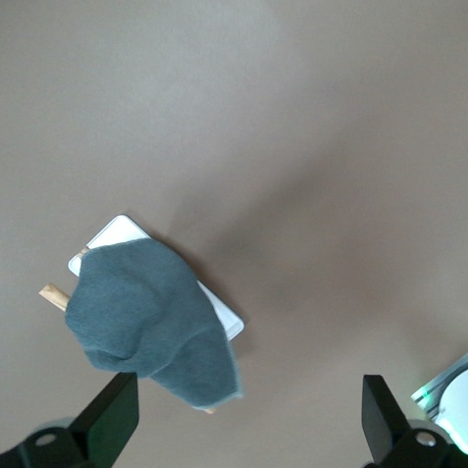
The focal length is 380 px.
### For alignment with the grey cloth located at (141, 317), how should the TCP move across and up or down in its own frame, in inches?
left by 5.5 inches, down by 1.9 inches

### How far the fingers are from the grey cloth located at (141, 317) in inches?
11.4 inches

